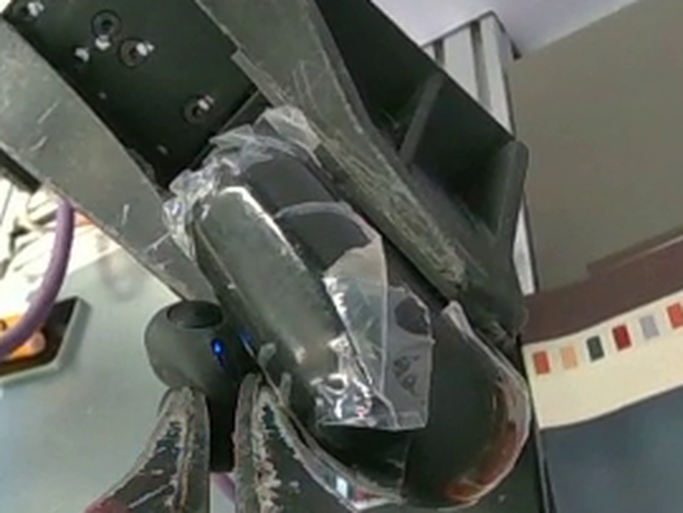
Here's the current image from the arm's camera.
Depth of the point at (332,13) from the viewer?
1) 20.5cm 2) 9.4cm
1) 20.5cm
How far is the point at (360,461) from where the picture was taken?
1) 8.3cm 2) 18.9cm 3) 5.5cm 4) 12.5cm
4) 12.5cm
Which of these two is further from the camera: the point at (532,29), the point at (375,271)?
1) the point at (532,29) 2) the point at (375,271)
1) the point at (532,29)
Where along the depth axis is the point at (674,380), counting from the camera?
1) 32.0cm 2) 48.0cm
2) 48.0cm
What's the depth of the point at (421,307) in this frame?
1) 1.2cm 2) 5.8cm 3) 2.6cm 4) 12.8cm
4) 12.8cm
I want to know how far the point at (421,307) is from the point at (332,13).
1) 14.9cm 2) 9.6cm 3) 35.2cm 4) 22.9cm
2) 9.6cm
